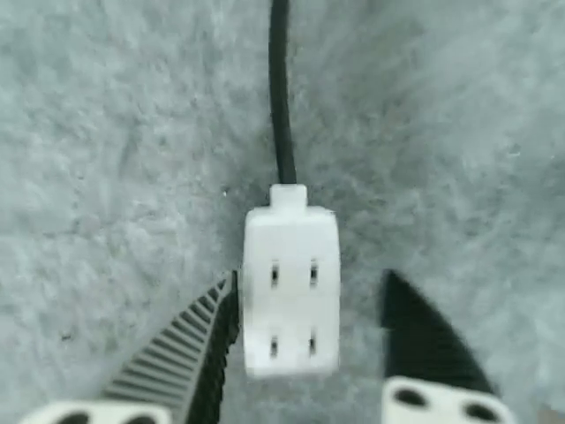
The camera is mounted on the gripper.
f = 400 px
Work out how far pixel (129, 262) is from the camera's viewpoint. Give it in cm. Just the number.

13.3

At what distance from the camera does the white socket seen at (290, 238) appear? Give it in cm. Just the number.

12.0

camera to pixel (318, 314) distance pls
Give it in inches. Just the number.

4.8

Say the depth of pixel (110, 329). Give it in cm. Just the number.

13.6

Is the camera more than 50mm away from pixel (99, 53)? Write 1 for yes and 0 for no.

1

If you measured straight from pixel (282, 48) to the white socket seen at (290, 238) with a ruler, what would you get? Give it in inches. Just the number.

2.4

